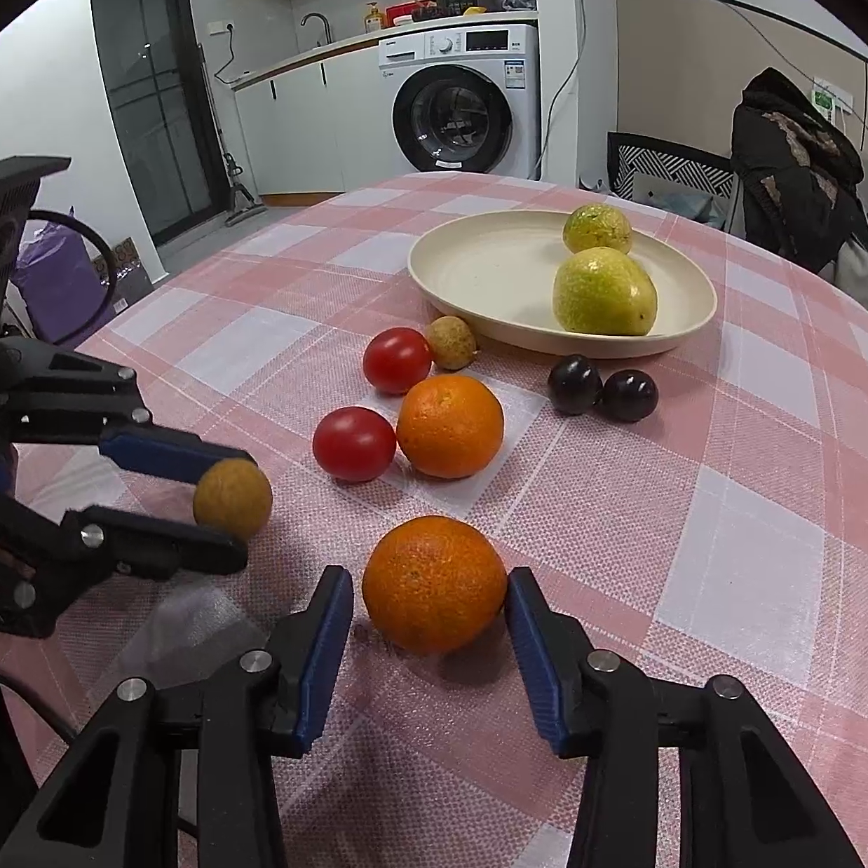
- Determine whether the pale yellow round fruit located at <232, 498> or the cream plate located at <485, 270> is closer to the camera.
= pale yellow round fruit
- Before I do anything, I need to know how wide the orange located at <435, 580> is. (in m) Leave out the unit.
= 0.040
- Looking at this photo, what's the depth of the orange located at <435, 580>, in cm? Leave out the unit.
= 11.1
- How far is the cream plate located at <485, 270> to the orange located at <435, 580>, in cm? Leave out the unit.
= 24.4
